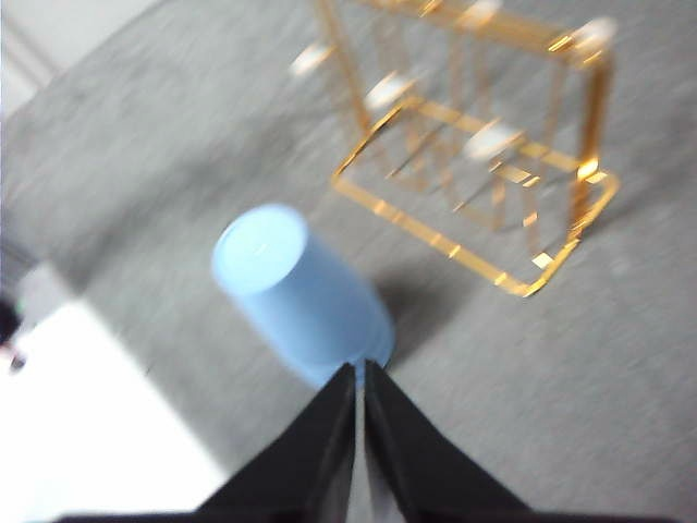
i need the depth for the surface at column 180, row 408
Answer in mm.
Approximately 408mm.
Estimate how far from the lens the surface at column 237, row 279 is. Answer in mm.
268mm, roughly.
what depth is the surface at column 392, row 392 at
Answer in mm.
Roughly 102mm from the viewpoint.
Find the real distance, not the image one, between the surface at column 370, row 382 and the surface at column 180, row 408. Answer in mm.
My estimate is 349mm.
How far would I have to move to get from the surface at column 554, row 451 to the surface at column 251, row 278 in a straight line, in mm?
roughly 222mm
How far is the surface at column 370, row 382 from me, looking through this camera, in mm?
About 107mm.
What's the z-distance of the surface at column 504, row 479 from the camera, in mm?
Roughly 316mm from the viewpoint.
